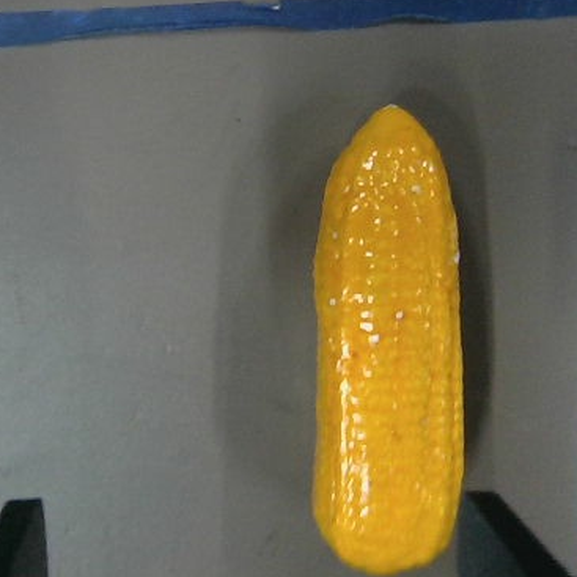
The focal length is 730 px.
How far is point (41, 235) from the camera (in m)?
0.229
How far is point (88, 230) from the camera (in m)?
0.228
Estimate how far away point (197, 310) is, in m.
0.233
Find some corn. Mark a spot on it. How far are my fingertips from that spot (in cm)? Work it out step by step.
Where the fingertips would meet: pixel (249, 523), depth ≈ 16.0 cm
Corn: pixel (387, 478), depth ≈ 20.1 cm
Ahead = object depth - fingertip depth = 20.1 - 16.0 = 4.1 cm
Right of the fingertips ≈ 4.1 cm
Down from the fingertips ≈ 0.3 cm
Straight-line distance = sqrt(ahead^2 + right^2 + down^2) = sqrt(4.1^2 + 4.1^2 + 0.3^2) = 5.8 cm
